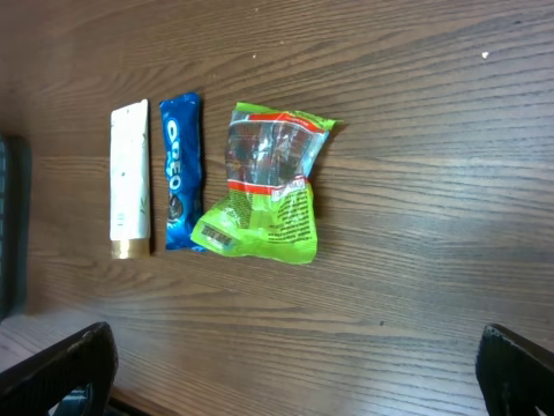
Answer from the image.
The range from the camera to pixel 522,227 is 30.1 cm.
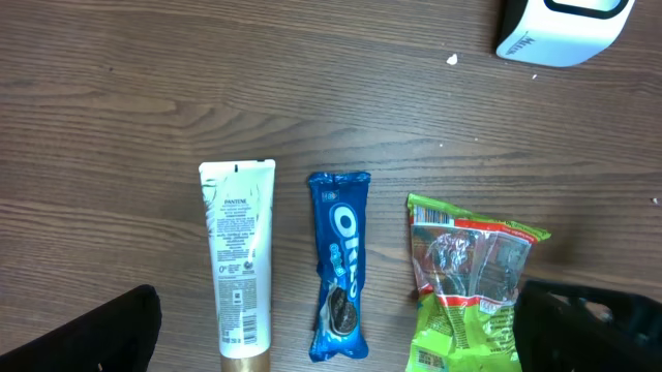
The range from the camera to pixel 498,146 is 35.5 cm.
